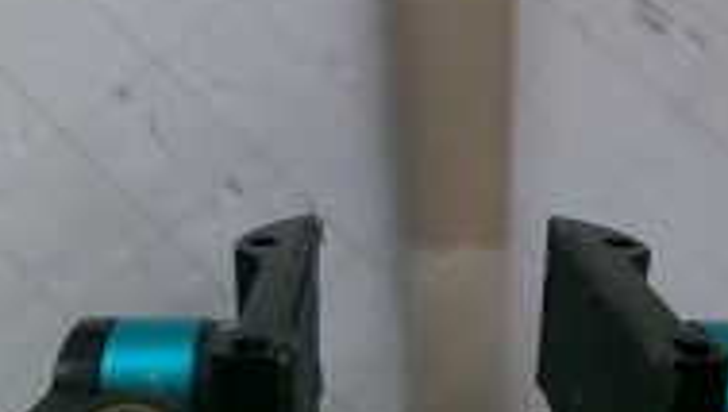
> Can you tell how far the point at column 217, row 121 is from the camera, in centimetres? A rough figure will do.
It's about 14 centimetres away.
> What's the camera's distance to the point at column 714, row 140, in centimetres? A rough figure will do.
That's 15 centimetres.
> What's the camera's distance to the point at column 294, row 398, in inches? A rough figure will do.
Close to 3 inches.
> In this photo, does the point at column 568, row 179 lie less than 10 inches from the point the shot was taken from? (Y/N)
Y
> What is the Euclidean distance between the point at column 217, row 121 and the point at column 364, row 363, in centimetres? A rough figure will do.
They're about 5 centimetres apart.
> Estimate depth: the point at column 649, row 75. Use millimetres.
149 millimetres, roughly.
